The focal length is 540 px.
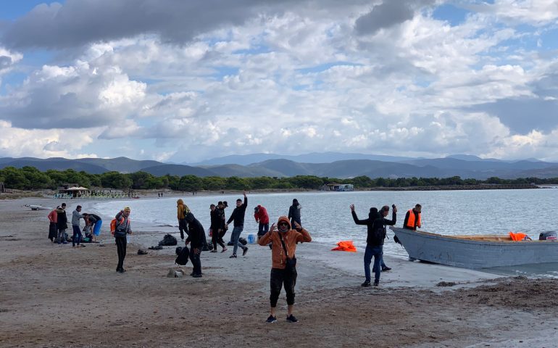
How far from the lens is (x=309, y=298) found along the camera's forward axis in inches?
439

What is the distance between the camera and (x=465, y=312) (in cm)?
986

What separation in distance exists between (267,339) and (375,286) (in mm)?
5261

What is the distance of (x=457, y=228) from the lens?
4353 centimetres

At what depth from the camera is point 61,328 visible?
8695mm

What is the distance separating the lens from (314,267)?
15.8 m

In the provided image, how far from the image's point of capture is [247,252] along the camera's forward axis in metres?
19.6

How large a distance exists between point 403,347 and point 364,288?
485 cm

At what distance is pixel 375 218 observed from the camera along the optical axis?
12.4 meters

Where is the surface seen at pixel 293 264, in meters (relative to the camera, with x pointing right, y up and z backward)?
(0.23, -1.46, -8.77)

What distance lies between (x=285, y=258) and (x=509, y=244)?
1265 cm

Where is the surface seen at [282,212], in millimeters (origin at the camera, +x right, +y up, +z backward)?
(506, -4826, -68688)

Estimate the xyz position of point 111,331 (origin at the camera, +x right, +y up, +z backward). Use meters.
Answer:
(-2.62, -2.46, -8.45)

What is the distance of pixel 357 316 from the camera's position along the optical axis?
30.8 ft

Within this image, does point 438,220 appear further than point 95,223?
Yes

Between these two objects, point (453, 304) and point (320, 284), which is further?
point (320, 284)

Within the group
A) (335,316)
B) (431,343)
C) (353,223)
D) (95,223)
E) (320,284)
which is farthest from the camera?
(353,223)

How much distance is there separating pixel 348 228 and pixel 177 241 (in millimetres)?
19504

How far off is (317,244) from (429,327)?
1642 centimetres

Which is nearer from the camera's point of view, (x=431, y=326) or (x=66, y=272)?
(x=431, y=326)

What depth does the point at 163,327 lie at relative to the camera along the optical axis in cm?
873

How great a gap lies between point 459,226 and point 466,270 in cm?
3039

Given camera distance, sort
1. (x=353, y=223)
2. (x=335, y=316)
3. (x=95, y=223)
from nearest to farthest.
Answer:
(x=335, y=316)
(x=95, y=223)
(x=353, y=223)
